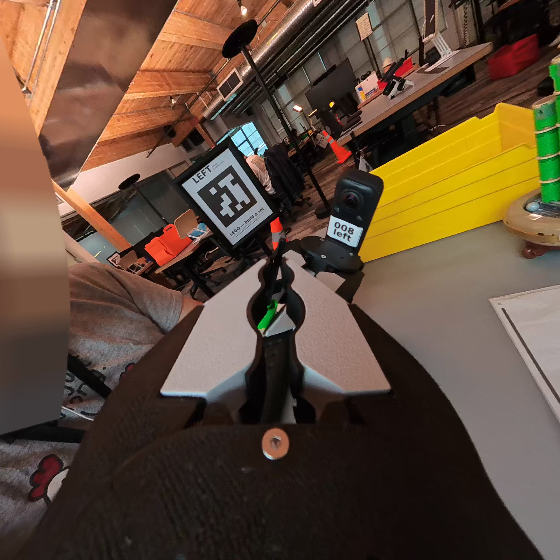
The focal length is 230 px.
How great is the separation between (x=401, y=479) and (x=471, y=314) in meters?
0.290

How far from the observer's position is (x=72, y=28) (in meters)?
2.359

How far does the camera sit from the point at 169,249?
8.580 feet

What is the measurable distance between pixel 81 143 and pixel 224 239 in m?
4.151

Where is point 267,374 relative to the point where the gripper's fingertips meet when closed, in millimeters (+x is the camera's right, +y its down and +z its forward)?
(-17, 152, 191)

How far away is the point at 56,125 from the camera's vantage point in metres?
3.229

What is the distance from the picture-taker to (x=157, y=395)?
2.50 inches

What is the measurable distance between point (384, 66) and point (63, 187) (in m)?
6.364

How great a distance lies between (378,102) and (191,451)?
236.3 cm

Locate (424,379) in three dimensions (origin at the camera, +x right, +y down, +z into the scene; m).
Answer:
(0.041, 0.028, 0.067)

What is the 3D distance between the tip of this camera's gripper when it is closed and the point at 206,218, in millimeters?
749

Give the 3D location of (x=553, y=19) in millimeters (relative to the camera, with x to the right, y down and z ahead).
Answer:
(3354, -3193, 2885)

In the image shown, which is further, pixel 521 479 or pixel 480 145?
pixel 480 145

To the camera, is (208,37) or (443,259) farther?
(208,37)

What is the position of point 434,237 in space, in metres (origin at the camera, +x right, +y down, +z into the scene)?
(0.251, -0.069, 0.383)

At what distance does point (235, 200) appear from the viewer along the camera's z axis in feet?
2.753

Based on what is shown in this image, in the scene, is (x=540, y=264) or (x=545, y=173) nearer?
(x=545, y=173)

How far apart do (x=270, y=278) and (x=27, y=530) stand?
36.6cm

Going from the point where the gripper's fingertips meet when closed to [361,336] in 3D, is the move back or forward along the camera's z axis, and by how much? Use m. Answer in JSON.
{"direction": "back", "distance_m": 0.072}

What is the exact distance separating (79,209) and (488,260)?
5516 mm

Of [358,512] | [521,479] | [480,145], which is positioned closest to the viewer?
[358,512]

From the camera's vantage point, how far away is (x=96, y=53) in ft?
8.336

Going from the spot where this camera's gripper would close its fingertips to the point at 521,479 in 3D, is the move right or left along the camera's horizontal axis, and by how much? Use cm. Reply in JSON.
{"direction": "right", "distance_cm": 16.5}

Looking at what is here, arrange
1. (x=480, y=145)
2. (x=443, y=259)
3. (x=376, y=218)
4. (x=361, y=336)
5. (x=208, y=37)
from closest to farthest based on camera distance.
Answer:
(x=361, y=336) < (x=443, y=259) < (x=376, y=218) < (x=480, y=145) < (x=208, y=37)

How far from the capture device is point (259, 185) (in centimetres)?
85.0

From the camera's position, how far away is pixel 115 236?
442.1 centimetres

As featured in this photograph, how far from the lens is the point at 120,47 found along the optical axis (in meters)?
2.457
